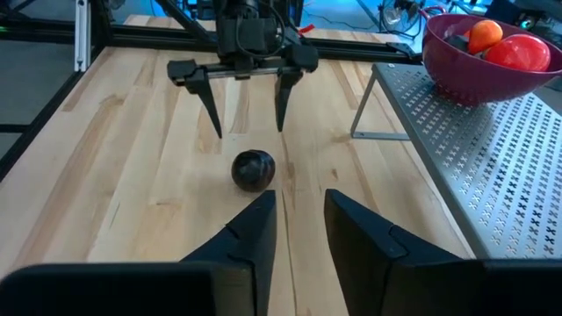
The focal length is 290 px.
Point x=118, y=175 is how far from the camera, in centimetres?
The depth is 39.6 cm.
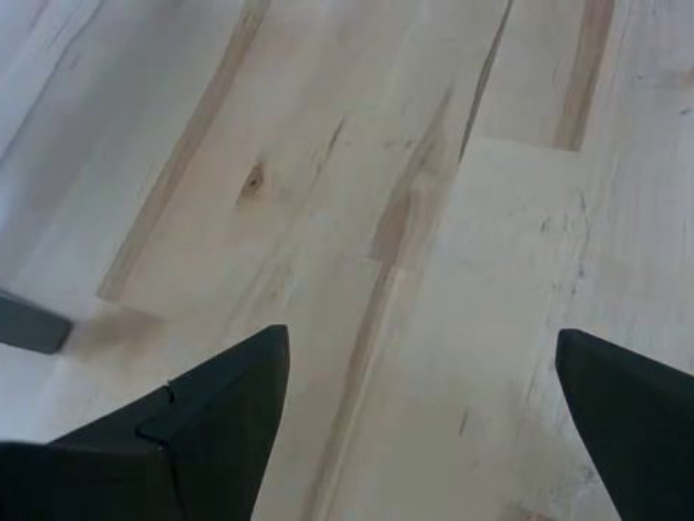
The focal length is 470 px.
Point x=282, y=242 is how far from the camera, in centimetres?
The depth is 19.0 cm.
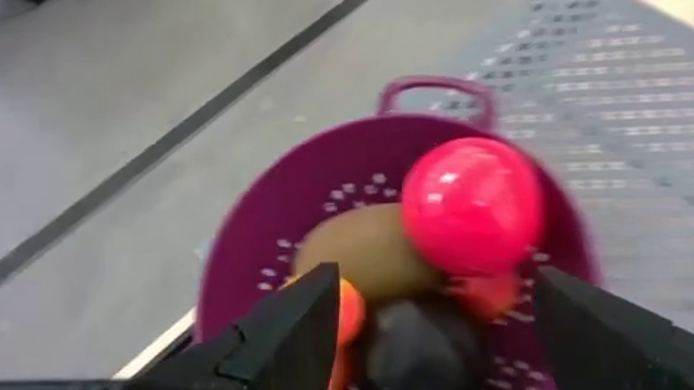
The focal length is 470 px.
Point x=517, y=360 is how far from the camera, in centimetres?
The depth is 17.9 cm.
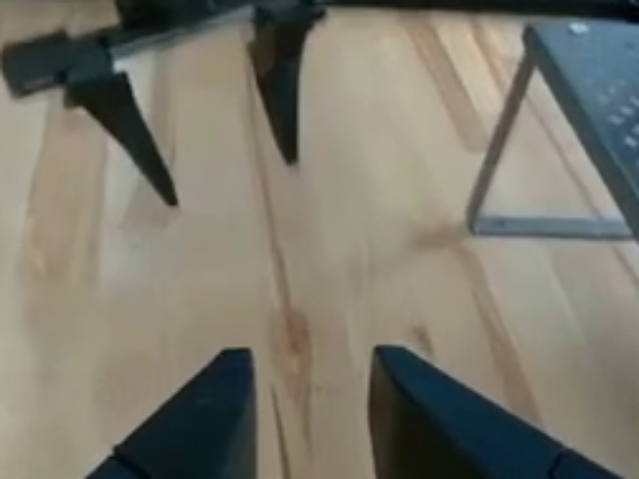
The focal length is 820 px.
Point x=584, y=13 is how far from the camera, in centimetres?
The depth is 76.5 cm.
